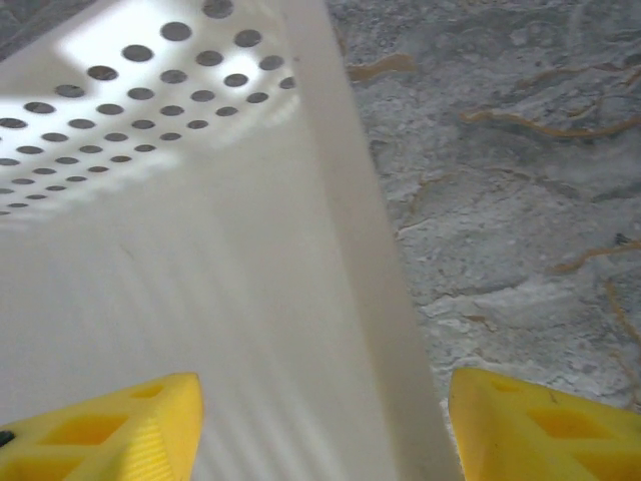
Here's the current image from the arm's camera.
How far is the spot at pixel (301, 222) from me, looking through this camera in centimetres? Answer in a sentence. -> The spot at pixel (301, 222) has a depth from the camera of 17.0 cm.
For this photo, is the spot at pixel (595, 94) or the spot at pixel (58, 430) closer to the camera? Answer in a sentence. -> Between the spot at pixel (595, 94) and the spot at pixel (58, 430), the one more in the foreground is the spot at pixel (58, 430).
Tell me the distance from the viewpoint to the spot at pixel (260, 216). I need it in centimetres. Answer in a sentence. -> The distance between the camera and the spot at pixel (260, 216) comes out to 17.7 cm.
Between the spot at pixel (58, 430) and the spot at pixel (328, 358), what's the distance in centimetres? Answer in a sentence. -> The straight-line distance between the spot at pixel (58, 430) and the spot at pixel (328, 358) is 10.9 cm.
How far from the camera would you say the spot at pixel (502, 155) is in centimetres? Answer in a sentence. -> Measured from the camera, the spot at pixel (502, 155) is 14.3 cm away.
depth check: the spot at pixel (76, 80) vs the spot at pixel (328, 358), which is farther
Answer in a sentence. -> Checking the spot at pixel (76, 80) against the spot at pixel (328, 358), the farther from the camera turns out to be the spot at pixel (328, 358).
